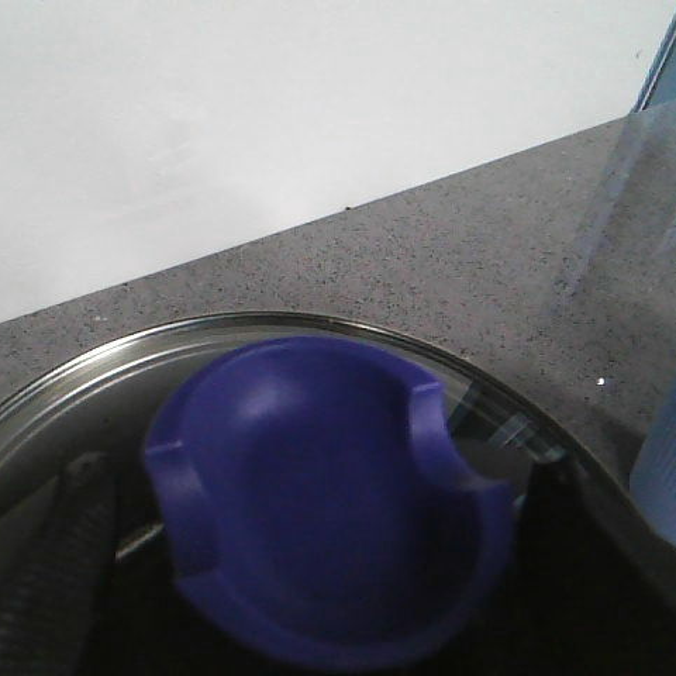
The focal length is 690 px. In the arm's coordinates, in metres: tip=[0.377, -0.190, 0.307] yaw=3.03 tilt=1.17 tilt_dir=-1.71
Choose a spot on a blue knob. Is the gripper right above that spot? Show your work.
Blue knob: pixel (326, 507)
Going straight down, the gripper lands at: (321, 519)
Error right in the image ≈ 0.001 m
Error up in the image ≈ 0.002 m
Image right, in the arm's axes = (cos(yaw), sin(yaw)) = (cos(3.03), sin(3.03)) = (-0.994, 0.111)
Image up, in the arm's axes = (-sin(yaw), cos(yaw)) = (-0.111, -0.994)
Move = error right × image right + error up × image up = 0.001 × (-0.994, 0.111) + 0.002 × (-0.111, -0.994) = (-0.001, -0.002) m
New position = tip + move = (0.377, -0.190) + (-0.001, -0.002) = (0.376, -0.192) m
Distance to move = √((-0.001)² + (-0.002)²) = 0.002 m
Lined up (within 0.02 m)? 0.002 < 0.02, so yes
